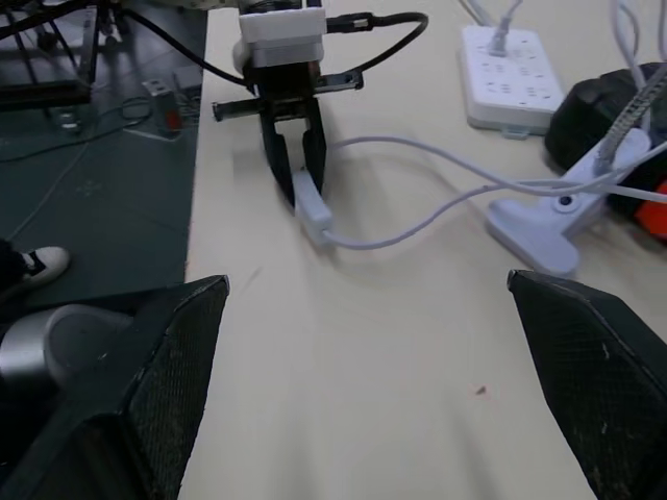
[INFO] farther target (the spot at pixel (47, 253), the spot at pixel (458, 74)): The spot at pixel (47, 253).
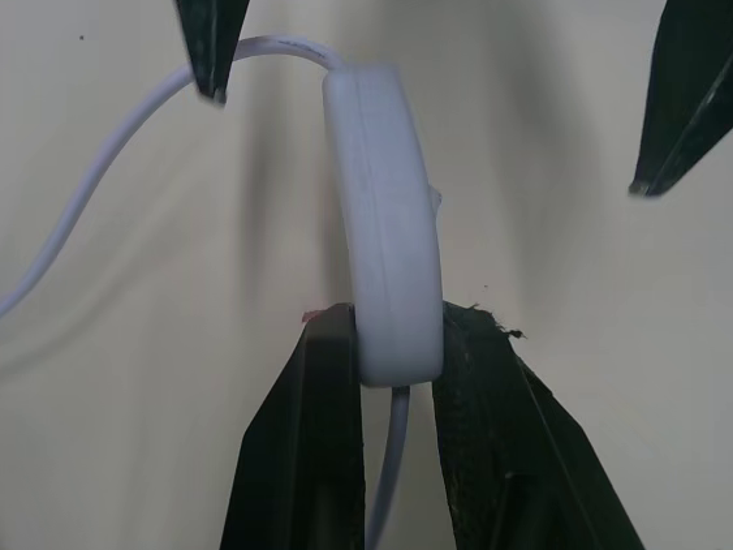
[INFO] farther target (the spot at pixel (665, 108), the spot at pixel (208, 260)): The spot at pixel (208, 260).
